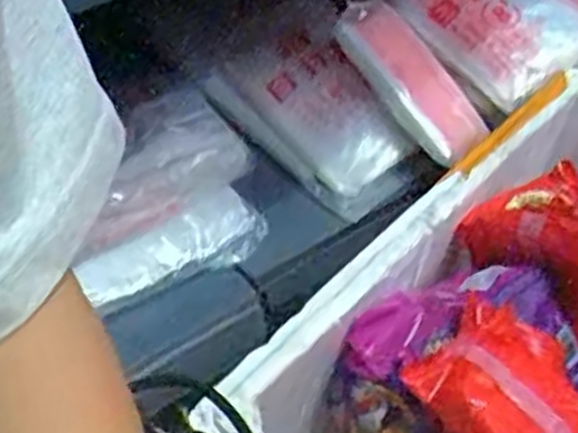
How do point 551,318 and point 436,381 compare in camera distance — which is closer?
point 436,381

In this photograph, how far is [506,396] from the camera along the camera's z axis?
0.609 m

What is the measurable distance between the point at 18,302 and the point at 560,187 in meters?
0.591

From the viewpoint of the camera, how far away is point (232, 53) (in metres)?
0.883

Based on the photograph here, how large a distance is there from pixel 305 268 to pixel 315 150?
0.138 m

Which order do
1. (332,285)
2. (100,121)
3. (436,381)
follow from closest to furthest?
1. (100,121)
2. (436,381)
3. (332,285)

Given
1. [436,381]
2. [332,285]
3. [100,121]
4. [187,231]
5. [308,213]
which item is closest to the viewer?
[100,121]

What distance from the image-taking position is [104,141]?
1.118 ft

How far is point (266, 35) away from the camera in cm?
86.9

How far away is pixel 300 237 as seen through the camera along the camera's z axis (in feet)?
2.775

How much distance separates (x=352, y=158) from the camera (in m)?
0.890

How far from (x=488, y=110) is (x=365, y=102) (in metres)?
0.131

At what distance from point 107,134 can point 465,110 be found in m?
0.616

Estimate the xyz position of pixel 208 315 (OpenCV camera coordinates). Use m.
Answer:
(-0.071, 0.088, 0.759)

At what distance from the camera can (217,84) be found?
0.902 meters

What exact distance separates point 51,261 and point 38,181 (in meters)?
0.030

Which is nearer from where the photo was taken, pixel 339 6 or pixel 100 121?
pixel 100 121

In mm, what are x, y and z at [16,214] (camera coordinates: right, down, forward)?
(-95, -1, 297)

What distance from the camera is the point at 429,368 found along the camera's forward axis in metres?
0.631

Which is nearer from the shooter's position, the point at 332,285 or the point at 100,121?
the point at 100,121

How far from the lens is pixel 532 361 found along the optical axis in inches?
25.04

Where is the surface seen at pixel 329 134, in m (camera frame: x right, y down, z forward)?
(0.041, -0.085, 0.885)
